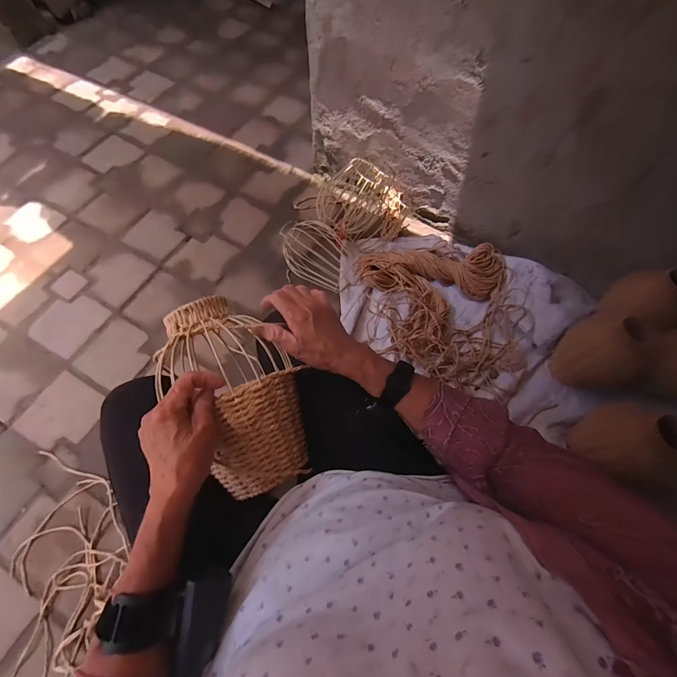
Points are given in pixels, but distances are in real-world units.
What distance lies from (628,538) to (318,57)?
120.7cm

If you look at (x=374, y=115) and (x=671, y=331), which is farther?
(x=374, y=115)

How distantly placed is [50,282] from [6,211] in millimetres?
401

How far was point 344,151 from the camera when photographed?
3.832 ft

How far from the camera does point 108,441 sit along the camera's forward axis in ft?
1.384

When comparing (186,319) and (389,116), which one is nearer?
(186,319)

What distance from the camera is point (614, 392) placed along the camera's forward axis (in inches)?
45.44

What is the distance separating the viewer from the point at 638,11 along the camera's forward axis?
585mm

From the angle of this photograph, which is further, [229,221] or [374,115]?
[229,221]

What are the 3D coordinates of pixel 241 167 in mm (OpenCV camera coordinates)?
(-408, -722, 1384)

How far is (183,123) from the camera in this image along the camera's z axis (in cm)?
143.3

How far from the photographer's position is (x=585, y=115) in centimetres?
76.9

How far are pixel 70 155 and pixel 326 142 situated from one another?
107.8 centimetres

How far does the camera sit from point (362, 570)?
258mm

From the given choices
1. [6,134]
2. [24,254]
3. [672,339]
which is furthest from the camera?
[6,134]

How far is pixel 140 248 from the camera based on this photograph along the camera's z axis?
3.781 feet

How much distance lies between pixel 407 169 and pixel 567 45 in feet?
1.596

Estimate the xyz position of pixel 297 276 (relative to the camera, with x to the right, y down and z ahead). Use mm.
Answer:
(-139, -208, 1104)

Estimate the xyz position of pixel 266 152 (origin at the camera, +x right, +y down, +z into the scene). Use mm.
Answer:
(-312, -802, 1415)

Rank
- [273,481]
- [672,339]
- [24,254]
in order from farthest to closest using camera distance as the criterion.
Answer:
[24,254] → [672,339] → [273,481]

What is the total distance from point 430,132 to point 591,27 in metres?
0.390

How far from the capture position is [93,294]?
1067mm

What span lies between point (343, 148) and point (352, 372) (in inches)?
41.09
